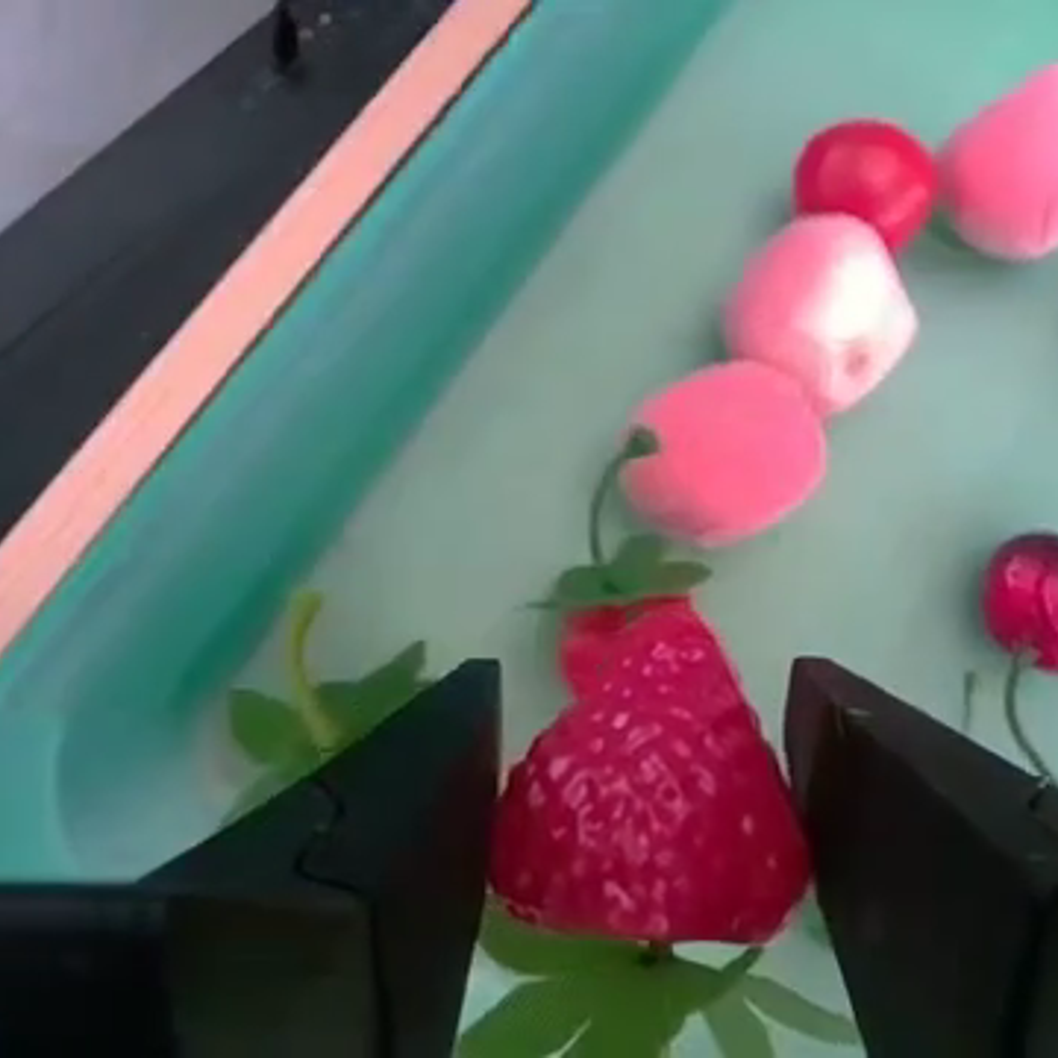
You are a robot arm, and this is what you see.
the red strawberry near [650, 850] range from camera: 8.7 centimetres
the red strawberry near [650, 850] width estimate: 2.9 centimetres
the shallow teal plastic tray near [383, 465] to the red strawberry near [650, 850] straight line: 9.1 centimetres
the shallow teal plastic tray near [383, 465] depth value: 15.9 centimetres
